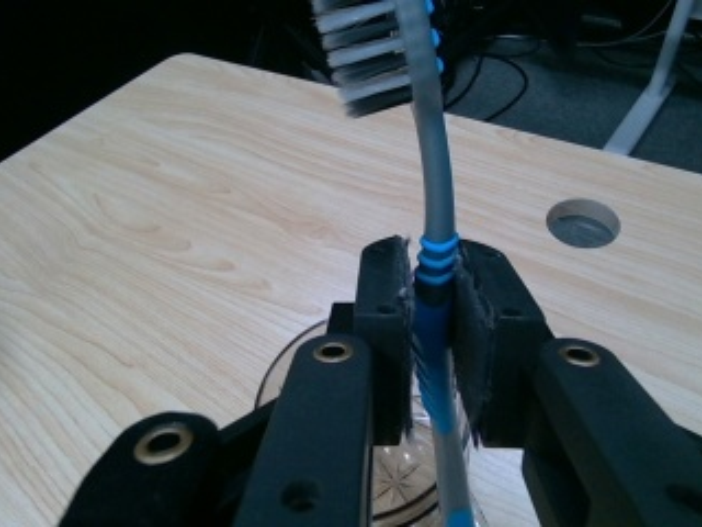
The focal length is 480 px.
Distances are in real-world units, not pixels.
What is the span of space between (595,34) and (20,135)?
176.6 centimetres

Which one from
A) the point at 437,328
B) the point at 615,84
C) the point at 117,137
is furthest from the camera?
the point at 615,84

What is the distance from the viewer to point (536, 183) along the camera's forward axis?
1.180 feet

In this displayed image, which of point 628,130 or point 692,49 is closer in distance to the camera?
point 628,130

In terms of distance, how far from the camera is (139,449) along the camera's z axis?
0.060m

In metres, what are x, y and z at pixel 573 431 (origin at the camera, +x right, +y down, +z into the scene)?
(0.029, 0.022, 0.059)

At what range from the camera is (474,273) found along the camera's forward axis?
8.9 cm

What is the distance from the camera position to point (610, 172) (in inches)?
13.87

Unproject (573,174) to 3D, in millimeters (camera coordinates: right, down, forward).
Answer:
(174, -70, 359)

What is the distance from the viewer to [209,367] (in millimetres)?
310

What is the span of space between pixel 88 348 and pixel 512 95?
154.9cm

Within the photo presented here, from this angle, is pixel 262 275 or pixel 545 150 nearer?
pixel 262 275

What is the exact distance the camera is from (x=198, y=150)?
0.475 metres

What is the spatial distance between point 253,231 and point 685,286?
305mm

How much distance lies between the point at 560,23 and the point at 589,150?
1.504 metres

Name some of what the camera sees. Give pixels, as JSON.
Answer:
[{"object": "mug", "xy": [402, 466]}]

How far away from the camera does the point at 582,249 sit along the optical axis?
0.312m

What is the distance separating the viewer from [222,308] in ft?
1.112
